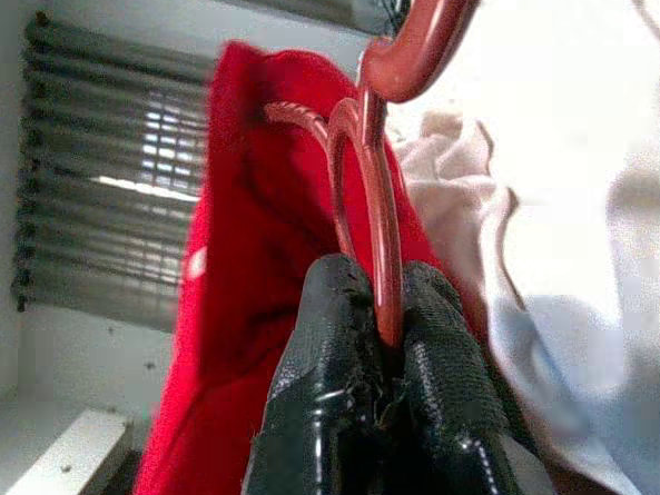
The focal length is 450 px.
Does the spot at pixel (597, 377) appear deeper in the image than the spot at pixel (493, 326)?
(1) No (2) Yes
1
camera to the spot at pixel (544, 296) distance pls
(1) 12.7 centimeters (2) 25.8 centimeters
1
Check which of the spot at pixel (415, 158) and the spot at pixel (362, 126) is farther from the camera.
(1) the spot at pixel (415, 158) (2) the spot at pixel (362, 126)
1
Based on this photo, what's the distance between the spot at pixel (544, 296) and the spot at pixel (597, 377)?
(1) 1.5 centimeters (2) 2.7 centimeters
2
What distance separates the spot at pixel (650, 165) from the camera?
(1) 3.2 centimeters (2) 10.2 centimeters (3) 6.9 centimeters (4) 4.7 centimeters
2
